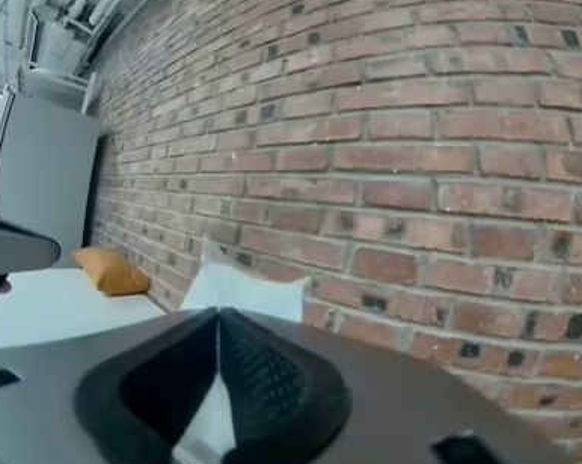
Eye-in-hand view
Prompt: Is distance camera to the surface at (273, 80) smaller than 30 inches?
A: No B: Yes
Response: B

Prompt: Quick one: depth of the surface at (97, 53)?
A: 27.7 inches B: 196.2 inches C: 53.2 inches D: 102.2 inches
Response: C

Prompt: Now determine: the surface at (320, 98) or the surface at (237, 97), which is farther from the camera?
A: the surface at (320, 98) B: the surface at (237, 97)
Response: B

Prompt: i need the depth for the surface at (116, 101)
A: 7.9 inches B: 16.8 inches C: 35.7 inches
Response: C

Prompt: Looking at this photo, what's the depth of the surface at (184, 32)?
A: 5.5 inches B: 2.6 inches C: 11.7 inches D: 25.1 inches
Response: D

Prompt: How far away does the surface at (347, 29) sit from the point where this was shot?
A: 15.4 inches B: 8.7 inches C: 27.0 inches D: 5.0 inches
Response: A

